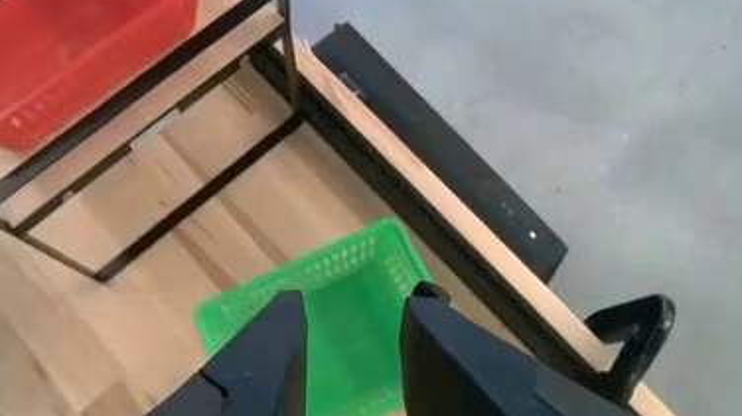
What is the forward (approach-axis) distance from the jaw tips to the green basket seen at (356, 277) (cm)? 34.4
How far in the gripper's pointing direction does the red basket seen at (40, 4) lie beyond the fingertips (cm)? 31.7
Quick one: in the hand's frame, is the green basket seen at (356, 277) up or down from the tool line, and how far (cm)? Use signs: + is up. -16.6
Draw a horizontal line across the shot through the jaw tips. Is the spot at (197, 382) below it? yes
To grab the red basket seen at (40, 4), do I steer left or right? left
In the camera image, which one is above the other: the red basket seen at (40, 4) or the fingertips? the red basket seen at (40, 4)
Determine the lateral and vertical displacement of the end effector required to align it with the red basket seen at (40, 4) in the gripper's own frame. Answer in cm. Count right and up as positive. -16.9, 3.5
